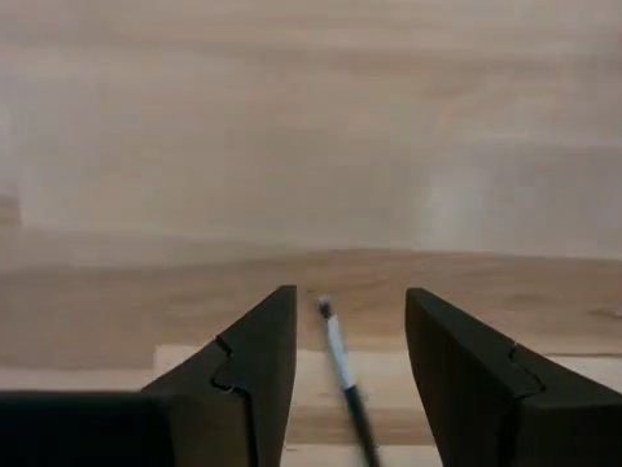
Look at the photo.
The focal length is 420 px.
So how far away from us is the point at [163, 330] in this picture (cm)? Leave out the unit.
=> 17.1
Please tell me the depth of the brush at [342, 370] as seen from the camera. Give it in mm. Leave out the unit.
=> 185
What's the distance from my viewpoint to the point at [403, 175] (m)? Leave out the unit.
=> 0.168
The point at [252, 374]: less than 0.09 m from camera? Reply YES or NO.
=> YES
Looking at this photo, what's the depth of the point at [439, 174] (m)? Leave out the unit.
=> 0.170
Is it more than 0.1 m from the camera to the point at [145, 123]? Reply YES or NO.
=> YES
